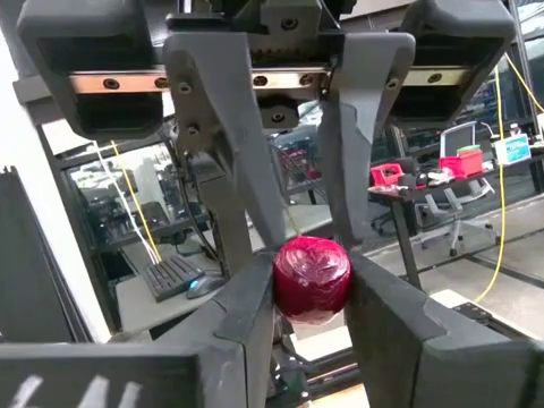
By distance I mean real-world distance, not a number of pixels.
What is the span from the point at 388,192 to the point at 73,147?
2782 millimetres

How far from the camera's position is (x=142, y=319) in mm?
971

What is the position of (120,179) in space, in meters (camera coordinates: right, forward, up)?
(-1.482, 3.614, 0.239)

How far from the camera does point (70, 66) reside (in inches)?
5.43

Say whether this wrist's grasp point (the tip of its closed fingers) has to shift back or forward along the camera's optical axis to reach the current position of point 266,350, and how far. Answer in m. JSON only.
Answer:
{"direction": "back", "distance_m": 0.024}

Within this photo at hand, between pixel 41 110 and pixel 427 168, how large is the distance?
326.6cm

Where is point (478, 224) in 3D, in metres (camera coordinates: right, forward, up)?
(1.975, 3.454, -0.200)

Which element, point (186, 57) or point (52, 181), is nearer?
point (186, 57)

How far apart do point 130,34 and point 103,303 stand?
12.466 ft

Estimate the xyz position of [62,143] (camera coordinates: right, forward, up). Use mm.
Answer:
(-1899, 3342, 551)

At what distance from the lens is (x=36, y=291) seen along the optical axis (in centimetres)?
283.5

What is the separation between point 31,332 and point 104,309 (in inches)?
31.44

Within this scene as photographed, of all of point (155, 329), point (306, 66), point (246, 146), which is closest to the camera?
point (246, 146)

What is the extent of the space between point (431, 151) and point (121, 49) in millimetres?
3903

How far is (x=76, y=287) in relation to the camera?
10.605 ft

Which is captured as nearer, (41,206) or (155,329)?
(155,329)

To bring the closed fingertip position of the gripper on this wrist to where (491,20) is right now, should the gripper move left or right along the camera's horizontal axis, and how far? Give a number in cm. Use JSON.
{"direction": "right", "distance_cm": 7.4}

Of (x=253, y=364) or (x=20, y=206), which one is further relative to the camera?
(x=20, y=206)

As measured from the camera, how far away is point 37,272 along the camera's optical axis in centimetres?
290.5

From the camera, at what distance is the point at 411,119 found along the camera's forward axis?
0.185 m

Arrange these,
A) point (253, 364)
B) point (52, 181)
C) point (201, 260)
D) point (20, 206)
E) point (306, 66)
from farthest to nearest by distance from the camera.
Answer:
point (52, 181) > point (20, 206) > point (201, 260) > point (306, 66) > point (253, 364)

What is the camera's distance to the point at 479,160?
7.868ft

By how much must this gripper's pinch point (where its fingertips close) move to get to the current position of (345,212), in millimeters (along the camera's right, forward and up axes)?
(12, 13, 16)

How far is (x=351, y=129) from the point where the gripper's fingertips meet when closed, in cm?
5.3

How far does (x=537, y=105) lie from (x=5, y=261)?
193.17 inches

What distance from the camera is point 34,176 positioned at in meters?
3.156

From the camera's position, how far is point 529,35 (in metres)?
3.857
